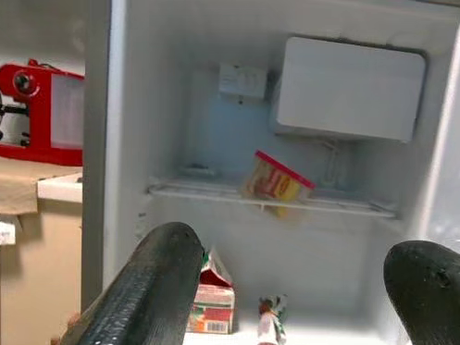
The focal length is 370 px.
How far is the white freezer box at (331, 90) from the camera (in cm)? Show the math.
True size: about 17.3 cm
Opposite edges: (278, 83), (419, 102)
Apparent size = sqrt((419 - 278)^2 + (102 - 83)^2) = 142 px
Depth = focal length * true size / apparent size = 370 * 17.3 / 142 = 45.1 cm
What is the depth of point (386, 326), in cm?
47.7
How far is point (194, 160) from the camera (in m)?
0.656
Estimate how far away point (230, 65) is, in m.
0.604
